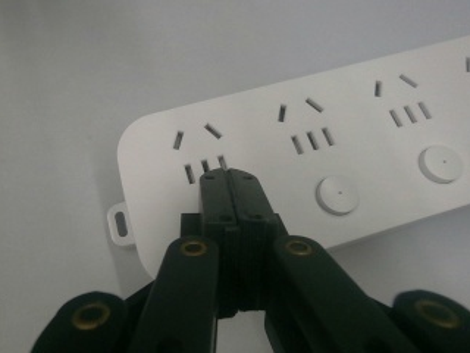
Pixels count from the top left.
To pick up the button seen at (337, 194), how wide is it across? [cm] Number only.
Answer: 1.5
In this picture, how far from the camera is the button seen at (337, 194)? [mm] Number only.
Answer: 113
